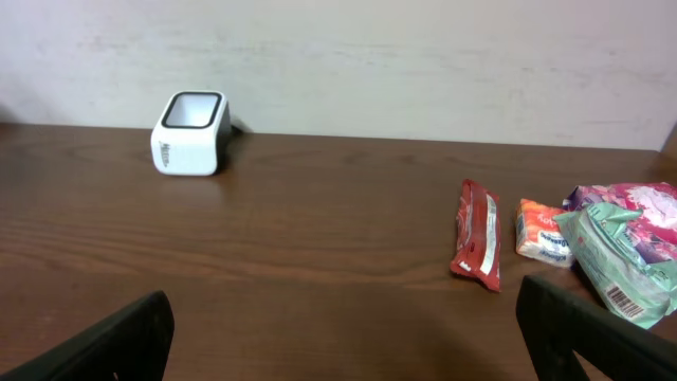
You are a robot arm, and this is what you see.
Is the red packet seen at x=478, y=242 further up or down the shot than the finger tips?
up
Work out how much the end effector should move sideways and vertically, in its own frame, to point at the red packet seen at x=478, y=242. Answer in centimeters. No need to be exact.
14 to the right, 12 down
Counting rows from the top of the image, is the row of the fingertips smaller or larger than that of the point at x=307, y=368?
smaller
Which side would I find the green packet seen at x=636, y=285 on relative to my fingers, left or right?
right
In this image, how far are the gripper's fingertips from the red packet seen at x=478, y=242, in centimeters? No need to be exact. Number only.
29
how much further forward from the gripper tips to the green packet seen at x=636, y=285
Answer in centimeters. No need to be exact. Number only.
14
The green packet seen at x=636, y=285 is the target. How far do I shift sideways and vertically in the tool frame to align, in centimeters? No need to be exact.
24 to the right, 11 down
